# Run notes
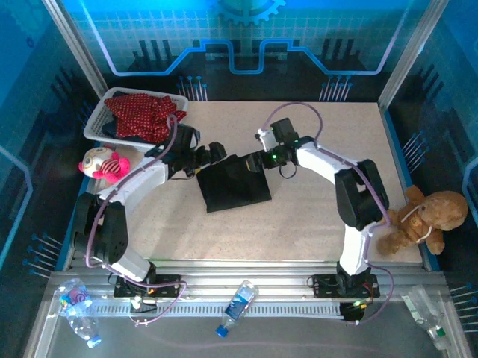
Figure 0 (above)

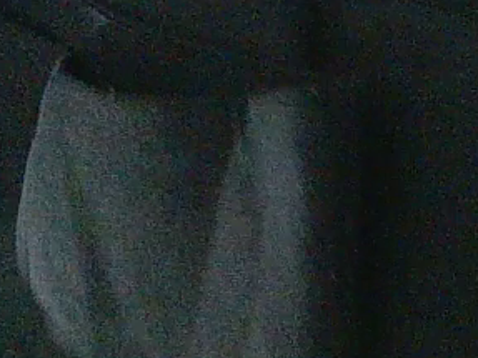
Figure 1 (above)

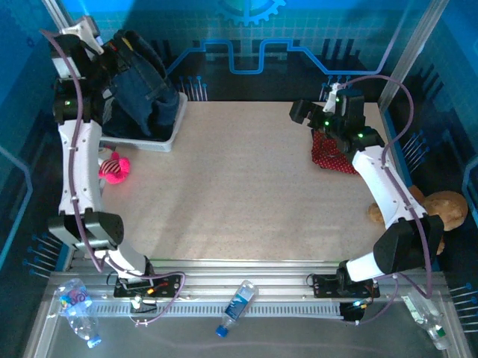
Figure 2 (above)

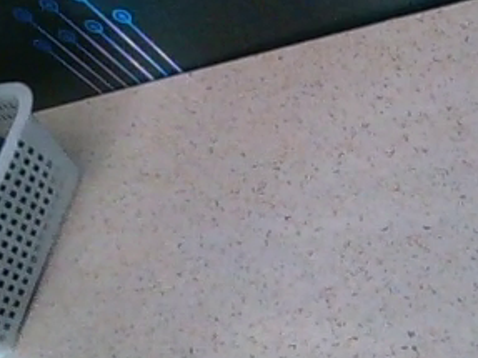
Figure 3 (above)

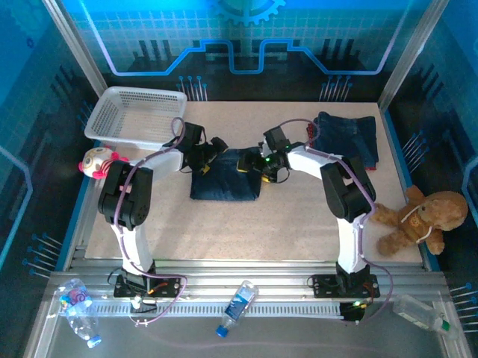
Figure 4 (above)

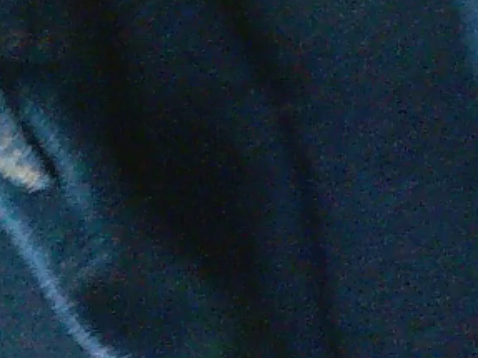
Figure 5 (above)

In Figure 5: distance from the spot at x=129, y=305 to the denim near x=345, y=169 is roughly 4 centimetres
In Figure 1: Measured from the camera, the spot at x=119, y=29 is 18 centimetres away.
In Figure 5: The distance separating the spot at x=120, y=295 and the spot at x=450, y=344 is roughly 5 centimetres.
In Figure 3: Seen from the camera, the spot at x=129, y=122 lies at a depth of 66 centimetres.
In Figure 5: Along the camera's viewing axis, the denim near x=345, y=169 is 10 centimetres out.
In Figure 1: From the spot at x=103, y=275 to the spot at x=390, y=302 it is 7 centimetres.
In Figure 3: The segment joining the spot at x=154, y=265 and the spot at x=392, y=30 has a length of 27 centimetres.
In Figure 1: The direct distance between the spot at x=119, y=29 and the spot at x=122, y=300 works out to 7 centimetres.
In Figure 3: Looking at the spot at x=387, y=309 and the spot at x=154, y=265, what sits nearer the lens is the spot at x=387, y=309.
